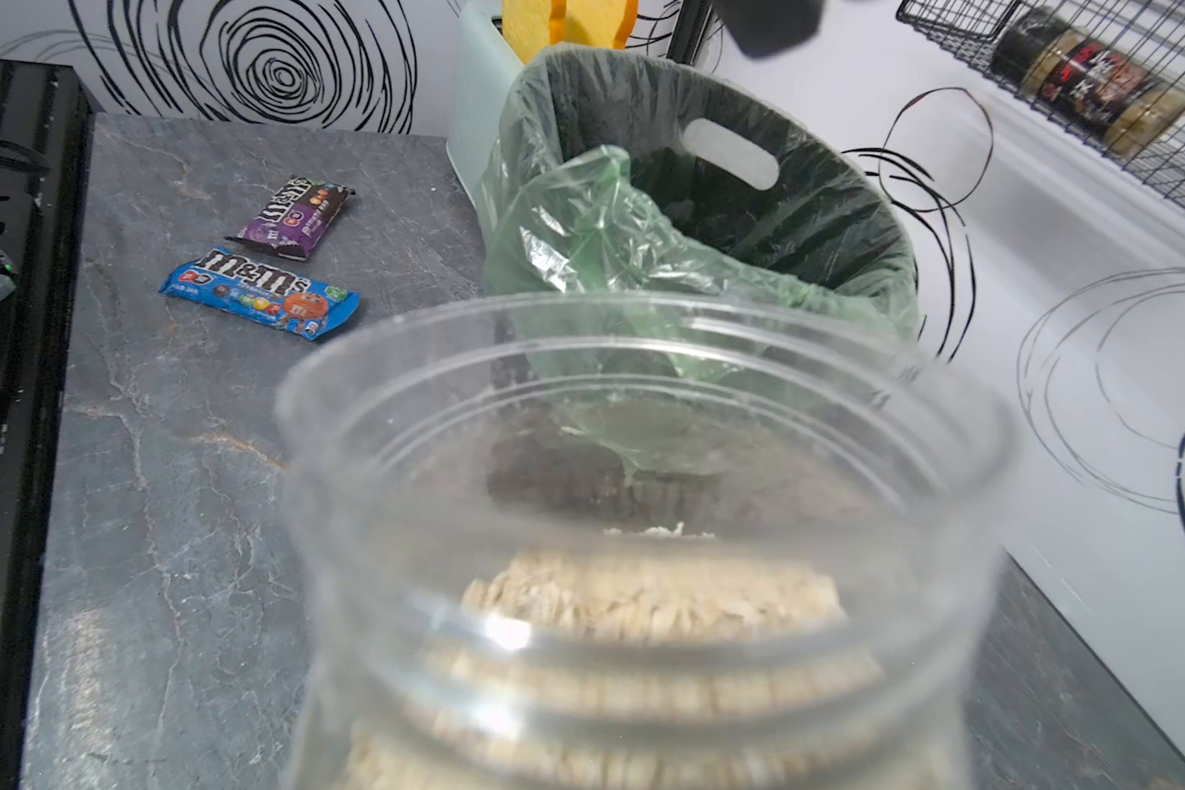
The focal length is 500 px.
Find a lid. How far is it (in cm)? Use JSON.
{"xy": [1025, 40], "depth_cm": 32.6}
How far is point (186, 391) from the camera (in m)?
0.345
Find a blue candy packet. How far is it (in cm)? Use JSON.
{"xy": [261, 293], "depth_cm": 39.4}
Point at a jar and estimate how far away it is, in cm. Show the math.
Pixel: (1109, 95)
Opposite edges: (1009, 29), (1164, 131)
Apparent span = sqrt((1164 - 1009)^2 + (131 - 29)^2) = 186 px
Physical span ≈ 11.0 cm
Depth = focal length * physical span / apparent span = 500 * 11.0 / 186 = 29.6 cm
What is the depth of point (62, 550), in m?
0.272
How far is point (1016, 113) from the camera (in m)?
0.481
